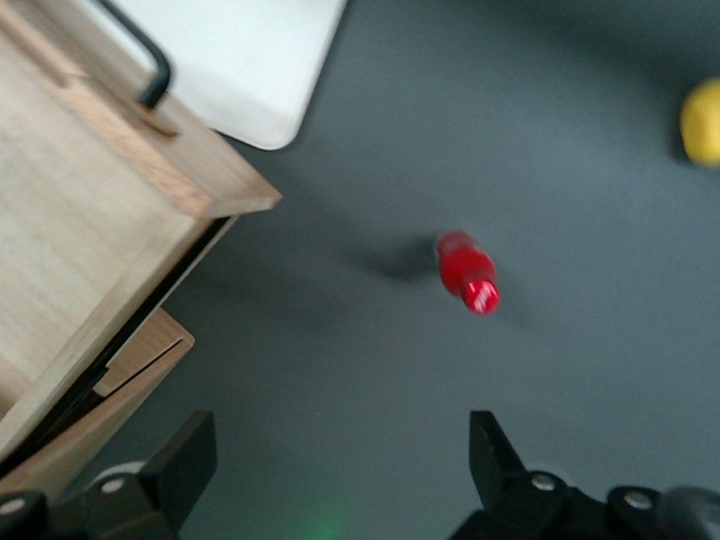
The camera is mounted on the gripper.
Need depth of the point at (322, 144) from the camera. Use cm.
50.8 centimetres
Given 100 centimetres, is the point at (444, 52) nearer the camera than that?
yes
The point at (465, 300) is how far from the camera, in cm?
35.9 centimetres
